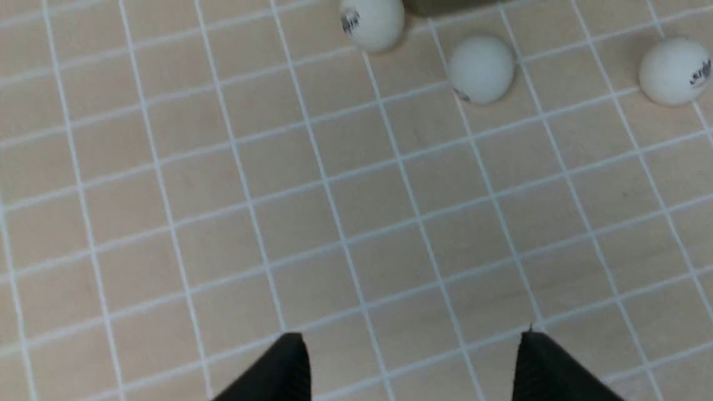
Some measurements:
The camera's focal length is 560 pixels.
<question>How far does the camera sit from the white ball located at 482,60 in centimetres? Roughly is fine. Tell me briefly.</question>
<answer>Around 33 centimetres.</answer>
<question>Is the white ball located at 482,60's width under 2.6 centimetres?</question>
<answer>no</answer>
